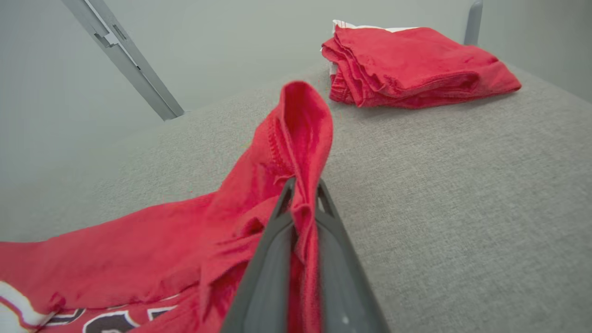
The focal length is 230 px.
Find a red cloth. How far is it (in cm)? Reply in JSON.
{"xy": [408, 68], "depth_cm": 20.7}
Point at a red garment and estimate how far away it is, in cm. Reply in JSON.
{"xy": [173, 250], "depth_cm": 15.9}
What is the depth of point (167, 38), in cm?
56.5
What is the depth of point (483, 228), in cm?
13.1
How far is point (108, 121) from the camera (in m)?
0.67
